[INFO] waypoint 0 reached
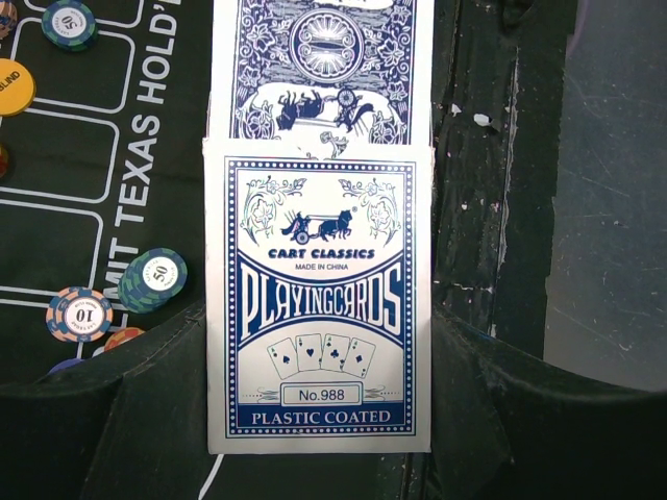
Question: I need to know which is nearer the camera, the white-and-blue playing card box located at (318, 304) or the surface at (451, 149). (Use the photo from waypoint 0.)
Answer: It's the white-and-blue playing card box located at (318, 304).

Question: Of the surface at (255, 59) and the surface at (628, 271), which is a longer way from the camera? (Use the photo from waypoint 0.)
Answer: I think the surface at (628, 271).

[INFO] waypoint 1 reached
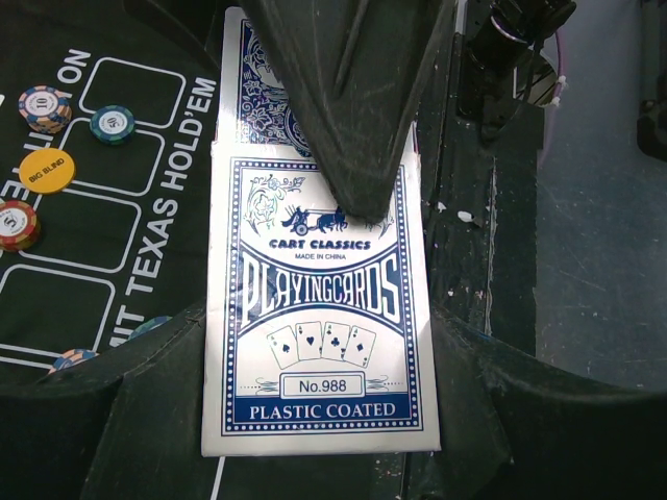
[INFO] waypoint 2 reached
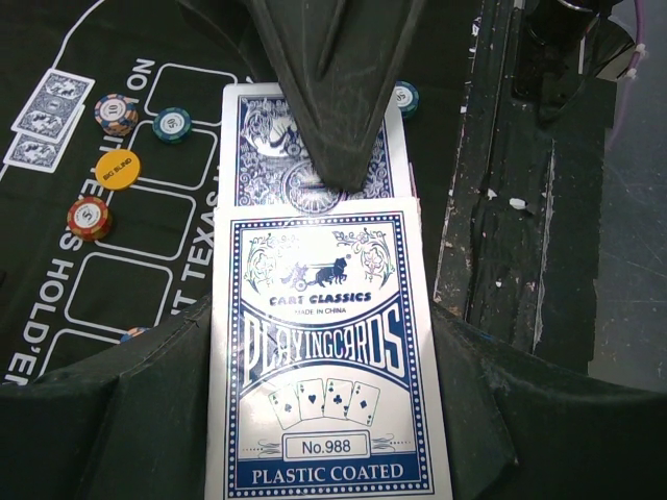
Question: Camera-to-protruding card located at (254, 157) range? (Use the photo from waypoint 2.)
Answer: 0.138m.

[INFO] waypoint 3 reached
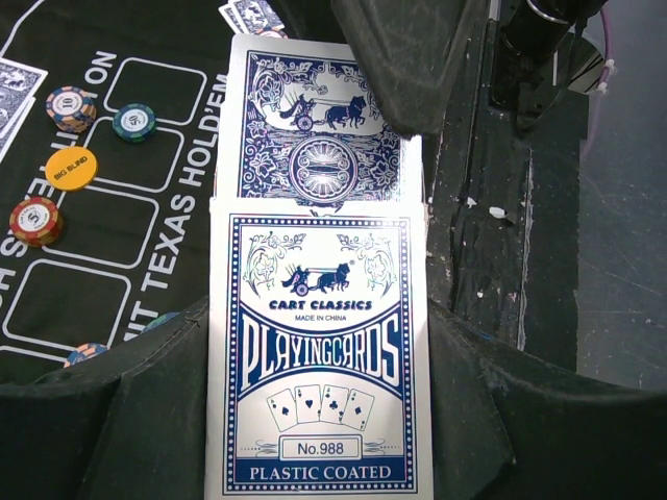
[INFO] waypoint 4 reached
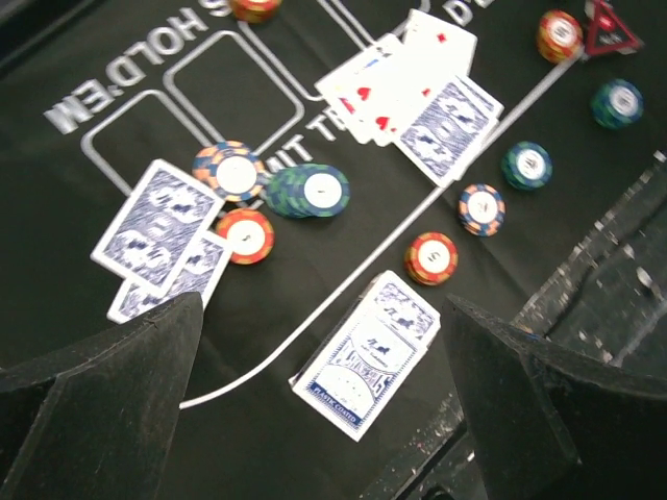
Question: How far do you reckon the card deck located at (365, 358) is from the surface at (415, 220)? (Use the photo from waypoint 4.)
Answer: roughly 0.123m

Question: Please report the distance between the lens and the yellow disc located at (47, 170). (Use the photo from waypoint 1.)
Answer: Depth: 0.383m.

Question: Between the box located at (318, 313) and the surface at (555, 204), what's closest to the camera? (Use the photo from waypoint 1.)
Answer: Looks like the box located at (318, 313).

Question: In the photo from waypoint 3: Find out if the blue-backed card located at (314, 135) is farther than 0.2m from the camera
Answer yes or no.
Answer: no

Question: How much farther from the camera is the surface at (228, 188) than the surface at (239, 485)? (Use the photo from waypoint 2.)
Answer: My estimate is 0.061m.

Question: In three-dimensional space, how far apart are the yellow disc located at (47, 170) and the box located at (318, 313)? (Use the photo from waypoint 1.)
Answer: Best guess: 0.389m.

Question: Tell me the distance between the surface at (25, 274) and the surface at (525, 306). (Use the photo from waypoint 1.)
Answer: Looks like 0.481m.

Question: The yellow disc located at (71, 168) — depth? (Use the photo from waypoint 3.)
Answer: It's 0.393m away.

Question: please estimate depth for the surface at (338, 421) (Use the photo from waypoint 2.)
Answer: It's 0.108m away.

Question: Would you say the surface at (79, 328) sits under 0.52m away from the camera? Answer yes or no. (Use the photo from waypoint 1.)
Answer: yes

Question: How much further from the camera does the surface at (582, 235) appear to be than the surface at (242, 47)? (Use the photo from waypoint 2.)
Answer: I'd say 0.237m.

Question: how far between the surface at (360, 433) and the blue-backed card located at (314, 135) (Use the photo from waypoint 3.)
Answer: It's about 0.102m.

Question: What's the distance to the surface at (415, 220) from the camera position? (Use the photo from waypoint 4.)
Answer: That's 0.349m.

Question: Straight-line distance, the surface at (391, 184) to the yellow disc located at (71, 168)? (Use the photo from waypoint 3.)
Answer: Best guess: 0.382m.

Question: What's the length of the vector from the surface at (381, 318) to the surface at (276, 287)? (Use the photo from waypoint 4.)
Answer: They're about 0.086m apart.

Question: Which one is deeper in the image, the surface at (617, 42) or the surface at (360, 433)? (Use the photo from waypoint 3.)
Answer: The surface at (617, 42).

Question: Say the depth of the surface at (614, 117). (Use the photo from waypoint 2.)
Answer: I'd say 0.456m.

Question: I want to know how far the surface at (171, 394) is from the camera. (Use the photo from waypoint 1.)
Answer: It's about 0.059m away.

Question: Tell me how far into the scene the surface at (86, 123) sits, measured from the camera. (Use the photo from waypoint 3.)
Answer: 0.405m from the camera.

